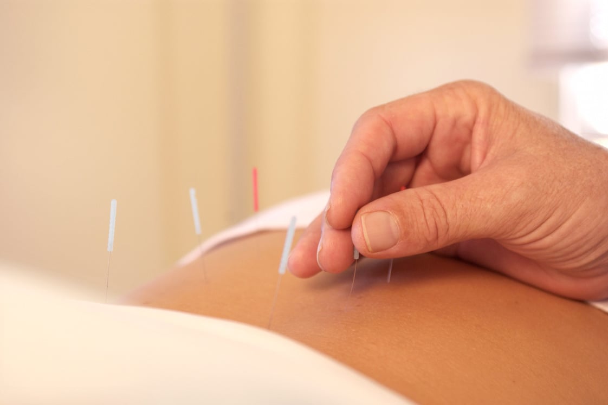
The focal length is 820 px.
How far back from the lens is point column 435, row 132? Use millimetres. Digits only. Answer: 379
Calculate the distance from the acupuncture needle at column 283, row 264 to point column 490, row 190. Use millimetres. Digits only. Answer: 89
Would you say the acupuncture needle at column 283, row 264 lies more than 500 mm from where the camera is? Answer: no
Point column 435, row 132 is how far from point column 586, row 244? Use millimetres. Digits only. Answer: 84
Point column 490, row 190: more than 200 mm from the lens or not? Answer: yes
Need depth of point column 439, row 314 from the camera. Use millimetres. Digits only. Answer: 303
